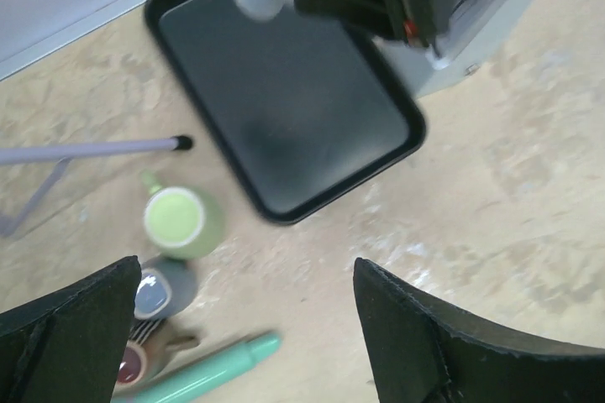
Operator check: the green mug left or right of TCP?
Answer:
Left for the green mug.
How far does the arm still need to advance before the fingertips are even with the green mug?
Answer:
The green mug is 14.0 cm ahead.
